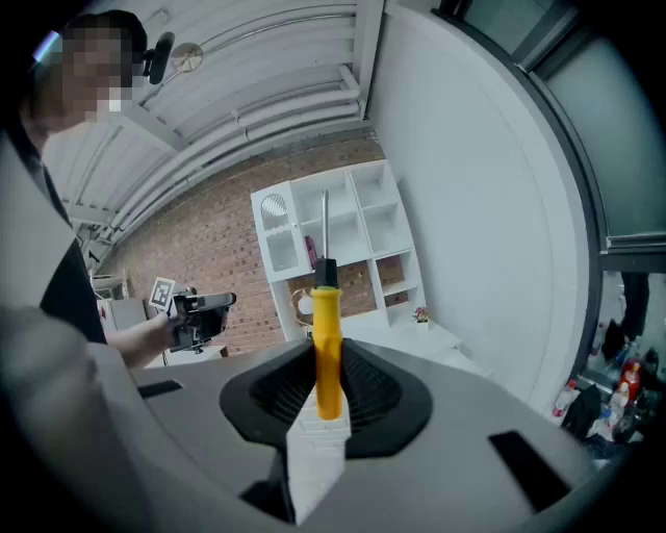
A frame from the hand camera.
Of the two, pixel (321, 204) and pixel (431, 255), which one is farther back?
pixel (321, 204)

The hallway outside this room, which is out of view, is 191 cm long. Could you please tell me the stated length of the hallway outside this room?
191 cm

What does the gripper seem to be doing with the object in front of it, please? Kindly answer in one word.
Grasping

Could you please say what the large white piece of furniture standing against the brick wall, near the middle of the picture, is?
A white shelving unit

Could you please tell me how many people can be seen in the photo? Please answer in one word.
One

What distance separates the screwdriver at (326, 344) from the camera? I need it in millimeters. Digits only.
97

